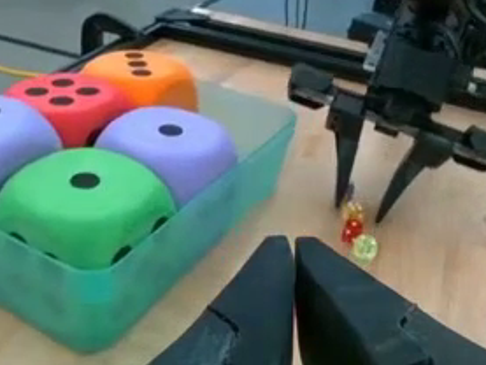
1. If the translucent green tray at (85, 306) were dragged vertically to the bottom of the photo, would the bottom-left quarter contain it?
yes
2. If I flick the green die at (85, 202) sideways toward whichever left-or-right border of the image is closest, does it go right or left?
left
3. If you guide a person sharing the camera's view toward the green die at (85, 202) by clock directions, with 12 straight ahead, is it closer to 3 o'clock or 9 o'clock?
9 o'clock
